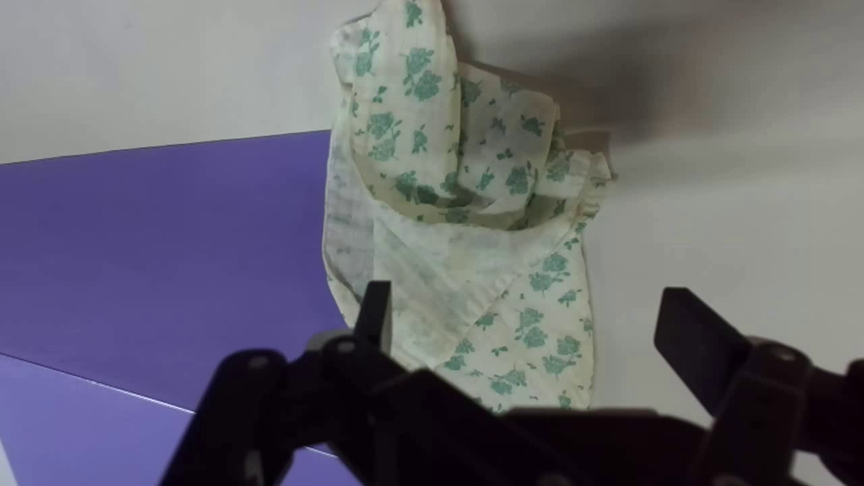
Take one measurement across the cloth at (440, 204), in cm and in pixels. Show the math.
Real span ≈ 15.7 cm
Opposite edges: (326, 199), (596, 211)
Span in pixels = √((596 - 326)² + (211 - 199)²) = 270 px
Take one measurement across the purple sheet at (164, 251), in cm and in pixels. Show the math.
Real span ≈ 16.5 cm
Opposite edges: (156, 148), (176, 404)
Span in pixels = √((176 - 156)² + (404 - 148)²) = 257 px
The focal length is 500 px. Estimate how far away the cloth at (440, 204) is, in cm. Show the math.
Depth = focal length · real span / span in pixels = 500 · 15.7 / 270 = 29.1 cm
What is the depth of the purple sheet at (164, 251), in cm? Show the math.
Depth = focal length · real span / span in pixels = 500 · 16.5 / 257 = 32.1 cm
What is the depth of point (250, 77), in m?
0.277
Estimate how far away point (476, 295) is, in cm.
30.7
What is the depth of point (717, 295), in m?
0.327
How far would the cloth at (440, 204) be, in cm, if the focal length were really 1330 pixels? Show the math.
Depth = focal length · real span / span in pixels = 1330 · 15.7 / 270 = 77.3 cm
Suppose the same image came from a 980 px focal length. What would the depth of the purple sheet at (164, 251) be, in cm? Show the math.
Depth = focal length · real span / span in pixels = 980 · 16.5 / 257 = 62.9 cm
